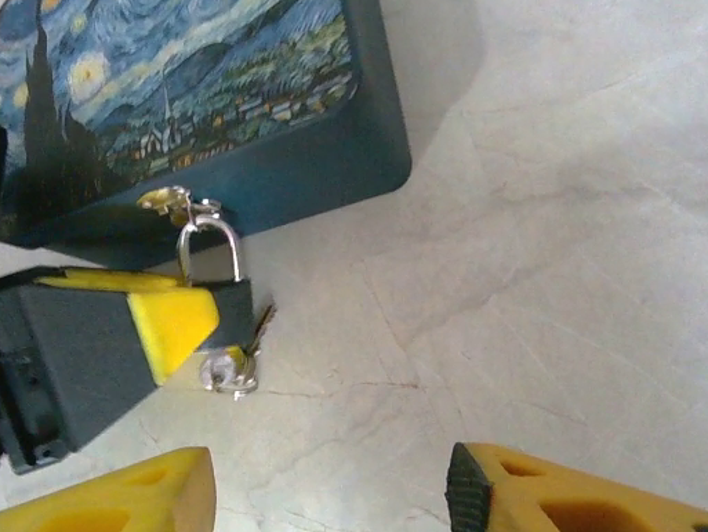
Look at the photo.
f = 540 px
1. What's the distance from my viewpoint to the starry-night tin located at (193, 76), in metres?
approximately 0.196 metres
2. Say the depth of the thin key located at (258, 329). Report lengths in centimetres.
approximately 24.6 centimetres
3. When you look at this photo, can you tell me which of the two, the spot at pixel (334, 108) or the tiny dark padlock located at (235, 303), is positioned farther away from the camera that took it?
the tiny dark padlock located at (235, 303)
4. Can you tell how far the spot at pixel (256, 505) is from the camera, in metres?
approximately 0.228 metres
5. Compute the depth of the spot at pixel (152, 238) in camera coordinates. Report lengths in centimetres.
approximately 23.9 centimetres
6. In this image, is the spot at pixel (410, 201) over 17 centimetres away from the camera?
yes
